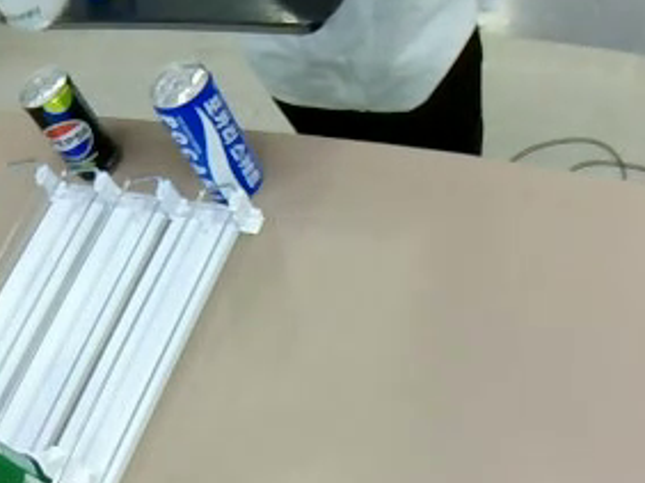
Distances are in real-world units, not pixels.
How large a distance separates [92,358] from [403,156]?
0.312m

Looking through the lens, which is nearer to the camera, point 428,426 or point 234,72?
point 428,426

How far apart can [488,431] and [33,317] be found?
414mm

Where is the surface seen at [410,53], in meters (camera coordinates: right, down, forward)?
(0.098, -0.206, 0.896)

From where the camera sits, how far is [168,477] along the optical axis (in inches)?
23.50

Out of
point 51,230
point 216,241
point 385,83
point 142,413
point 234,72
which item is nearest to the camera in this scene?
point 142,413

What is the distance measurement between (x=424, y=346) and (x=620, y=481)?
0.567 feet

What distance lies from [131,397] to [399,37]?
479mm

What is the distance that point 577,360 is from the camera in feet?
1.847

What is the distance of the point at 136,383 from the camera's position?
645 mm

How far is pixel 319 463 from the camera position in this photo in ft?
1.878

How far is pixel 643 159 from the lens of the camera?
1.701 metres

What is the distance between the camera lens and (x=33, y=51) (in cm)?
256.9

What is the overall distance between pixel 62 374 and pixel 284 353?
0.195 m

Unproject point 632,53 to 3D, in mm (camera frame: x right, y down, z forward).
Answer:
(739, -457, 1868)

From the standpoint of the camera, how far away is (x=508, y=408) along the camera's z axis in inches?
21.93

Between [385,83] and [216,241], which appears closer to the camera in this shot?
[216,241]

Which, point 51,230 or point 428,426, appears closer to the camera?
point 428,426

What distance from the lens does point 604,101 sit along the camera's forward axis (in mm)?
1814

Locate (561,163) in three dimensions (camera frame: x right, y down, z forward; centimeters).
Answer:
(51.7, -17.5, 175.4)

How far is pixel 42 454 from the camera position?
2.061ft

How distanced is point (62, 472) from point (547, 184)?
44.6cm

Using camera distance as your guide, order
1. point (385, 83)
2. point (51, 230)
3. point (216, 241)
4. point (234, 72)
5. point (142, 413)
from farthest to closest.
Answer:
point (234, 72) → point (385, 83) → point (51, 230) → point (216, 241) → point (142, 413)
